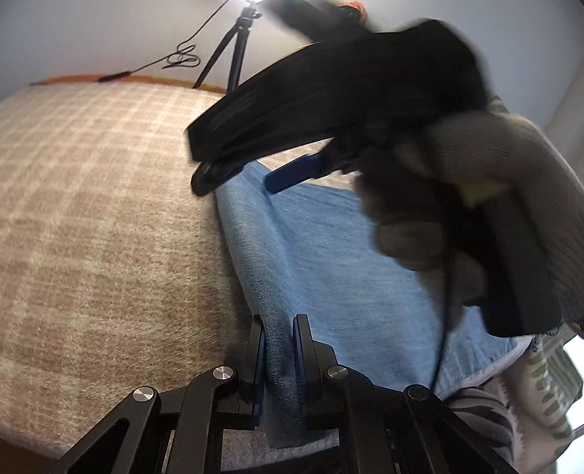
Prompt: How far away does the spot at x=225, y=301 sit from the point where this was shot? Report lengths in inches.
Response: 6.1 inches

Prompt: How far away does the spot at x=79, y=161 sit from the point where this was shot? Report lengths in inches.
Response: 6.9 inches

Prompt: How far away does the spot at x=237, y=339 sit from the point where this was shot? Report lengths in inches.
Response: 5.5 inches

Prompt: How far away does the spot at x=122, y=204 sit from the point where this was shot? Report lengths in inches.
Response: 6.6 inches

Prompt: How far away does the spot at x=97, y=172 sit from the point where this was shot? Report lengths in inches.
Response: 7.0 inches

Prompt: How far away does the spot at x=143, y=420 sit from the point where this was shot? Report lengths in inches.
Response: 1.9 inches

